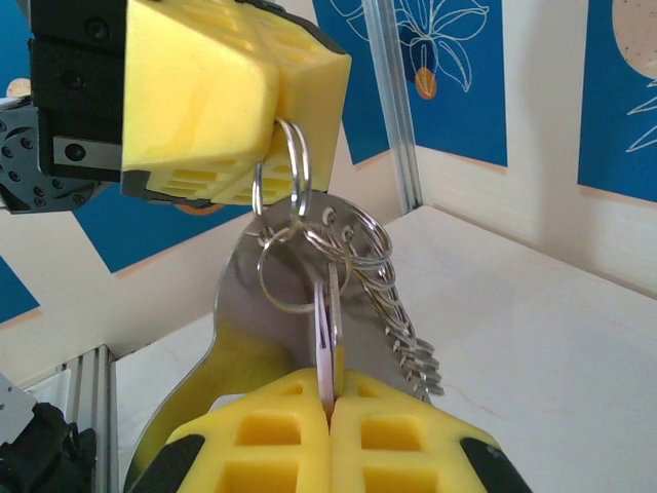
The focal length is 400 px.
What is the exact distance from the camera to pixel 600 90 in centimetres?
49.4

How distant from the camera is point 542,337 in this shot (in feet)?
1.727

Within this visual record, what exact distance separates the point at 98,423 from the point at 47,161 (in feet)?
1.950

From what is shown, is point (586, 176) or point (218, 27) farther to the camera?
point (586, 176)

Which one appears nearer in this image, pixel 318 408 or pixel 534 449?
pixel 318 408

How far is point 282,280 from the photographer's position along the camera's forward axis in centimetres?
10.0

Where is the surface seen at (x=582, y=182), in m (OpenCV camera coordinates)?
(0.363, -0.091, 0.567)

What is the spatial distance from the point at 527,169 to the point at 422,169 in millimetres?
282

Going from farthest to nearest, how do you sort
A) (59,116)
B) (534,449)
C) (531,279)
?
(531,279) → (534,449) → (59,116)

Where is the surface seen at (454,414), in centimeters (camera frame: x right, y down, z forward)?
(14.9, 19.5, 46.7)

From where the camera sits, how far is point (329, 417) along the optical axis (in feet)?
0.231

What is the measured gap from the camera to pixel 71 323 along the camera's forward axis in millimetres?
721

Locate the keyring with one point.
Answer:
(296, 169)

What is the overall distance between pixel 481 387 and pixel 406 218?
0.467 m

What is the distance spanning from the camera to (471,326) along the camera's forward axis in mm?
573

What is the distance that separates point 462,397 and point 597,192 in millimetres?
341

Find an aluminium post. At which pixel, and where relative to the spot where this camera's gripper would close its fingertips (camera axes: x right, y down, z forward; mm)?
(395,114), offset (145, -312, 757)

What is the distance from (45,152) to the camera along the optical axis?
0.134 m

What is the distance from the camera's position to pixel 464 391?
48.8 centimetres
